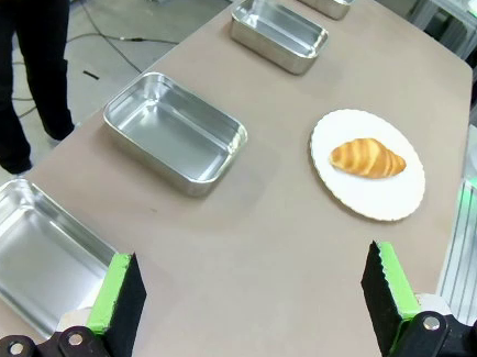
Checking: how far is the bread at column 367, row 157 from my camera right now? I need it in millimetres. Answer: 611 millimetres
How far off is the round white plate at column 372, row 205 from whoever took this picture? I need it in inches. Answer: 23.5 inches
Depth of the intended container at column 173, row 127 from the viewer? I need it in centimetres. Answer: 59.4 centimetres
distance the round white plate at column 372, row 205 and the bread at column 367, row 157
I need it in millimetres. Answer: 78 millimetres
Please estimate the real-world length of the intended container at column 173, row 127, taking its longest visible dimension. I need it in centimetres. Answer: 18.6 centimetres
